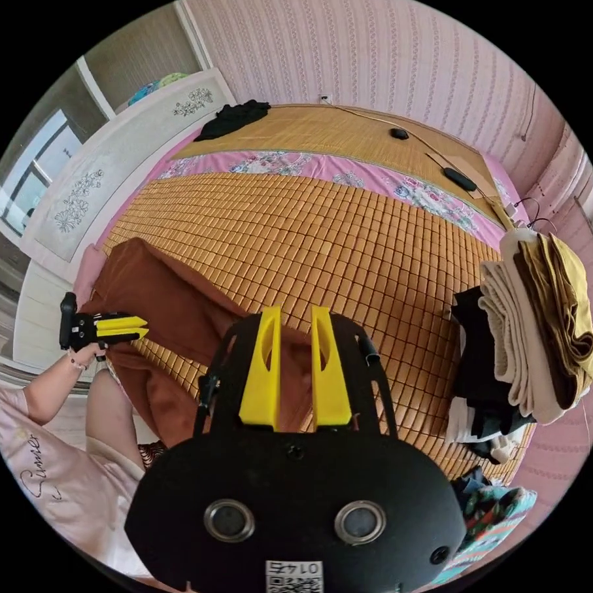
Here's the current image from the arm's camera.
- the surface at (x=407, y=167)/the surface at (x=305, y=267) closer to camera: the surface at (x=305, y=267)
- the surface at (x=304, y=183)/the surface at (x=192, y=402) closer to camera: the surface at (x=192, y=402)
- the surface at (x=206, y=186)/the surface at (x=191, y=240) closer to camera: the surface at (x=191, y=240)
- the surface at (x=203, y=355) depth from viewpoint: 34 centimeters
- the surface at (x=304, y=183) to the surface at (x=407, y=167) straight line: 39 centimeters
